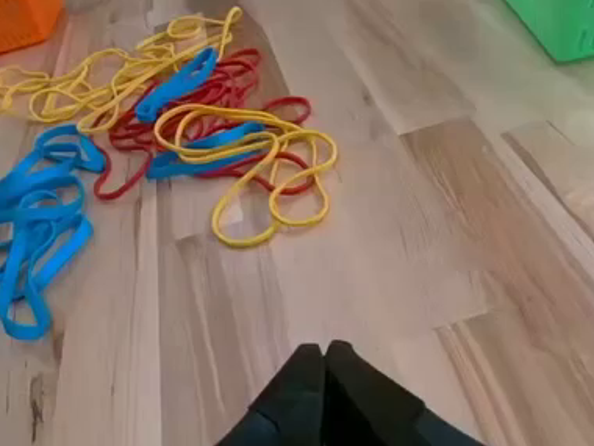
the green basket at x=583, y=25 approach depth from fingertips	185 mm
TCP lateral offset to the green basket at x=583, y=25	142 mm to the right
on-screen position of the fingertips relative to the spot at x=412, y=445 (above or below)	above
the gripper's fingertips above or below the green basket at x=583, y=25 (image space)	below
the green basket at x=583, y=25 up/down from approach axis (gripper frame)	85 mm up
